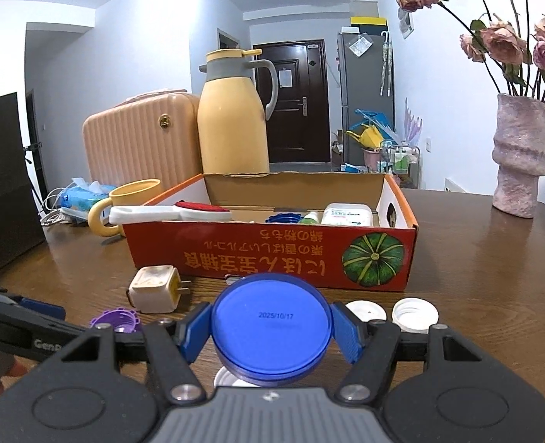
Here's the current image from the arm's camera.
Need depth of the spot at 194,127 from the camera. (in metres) 0.564 m
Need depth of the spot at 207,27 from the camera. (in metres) 2.777 m
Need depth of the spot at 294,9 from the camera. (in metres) 3.676 m
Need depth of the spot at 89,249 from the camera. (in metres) 0.420 m
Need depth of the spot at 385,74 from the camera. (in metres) 2.569 m
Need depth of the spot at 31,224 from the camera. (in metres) 0.441 m
